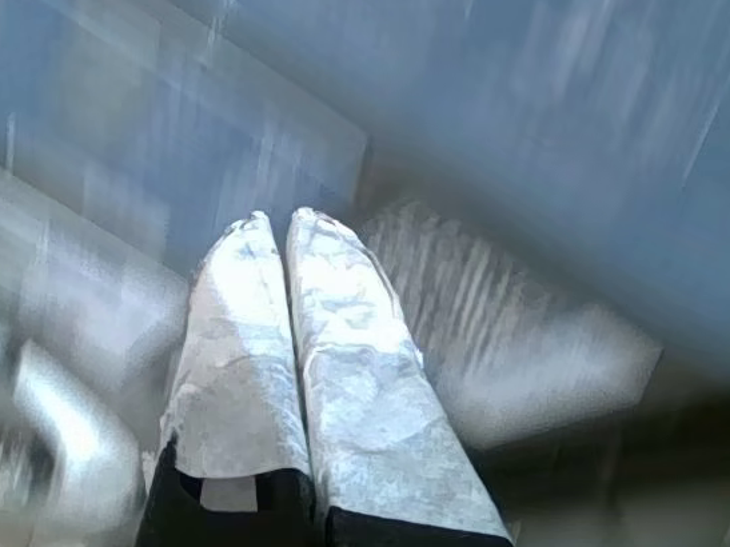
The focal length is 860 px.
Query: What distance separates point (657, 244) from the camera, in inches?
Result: Roughly 9.6in.
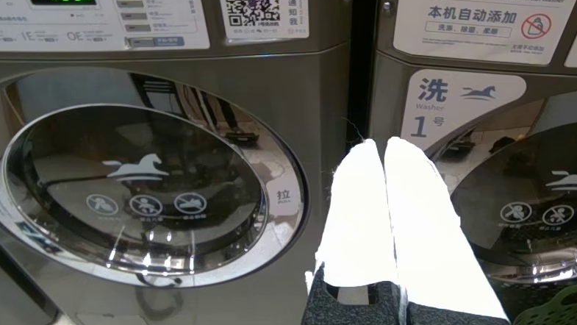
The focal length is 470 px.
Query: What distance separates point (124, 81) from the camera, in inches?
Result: Roughly 25.6in.
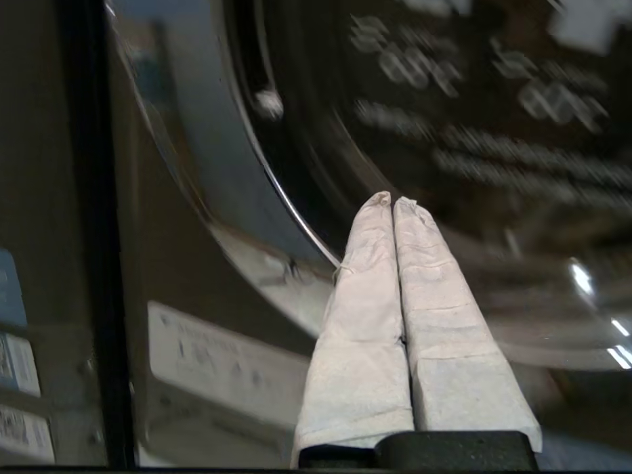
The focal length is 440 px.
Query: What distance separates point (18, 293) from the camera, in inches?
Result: Roughly 19.0in.
